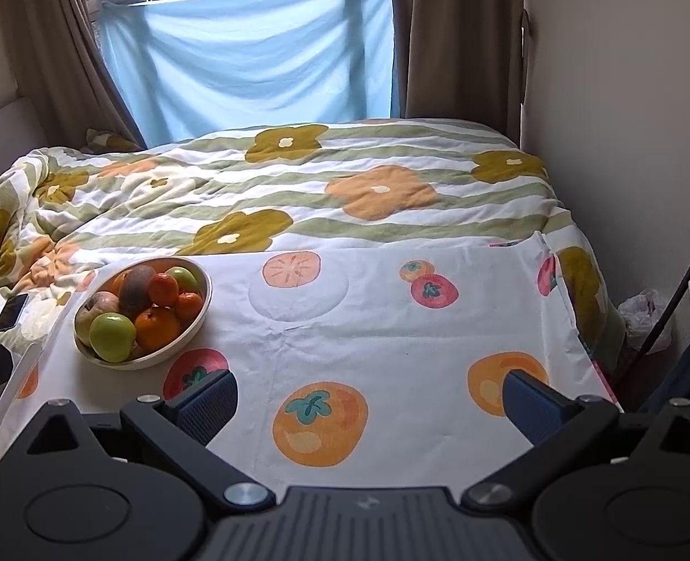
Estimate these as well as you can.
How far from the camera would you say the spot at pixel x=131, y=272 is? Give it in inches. The depth is 19 inches.
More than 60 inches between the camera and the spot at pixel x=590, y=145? No.
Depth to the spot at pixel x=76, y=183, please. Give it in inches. Roughly 48 inches from the viewpoint.
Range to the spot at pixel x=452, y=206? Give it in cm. It's roughly 100 centimeters from the lens.
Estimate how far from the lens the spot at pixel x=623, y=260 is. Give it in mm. About 931 millimeters from the camera.
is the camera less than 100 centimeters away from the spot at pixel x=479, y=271 Yes.
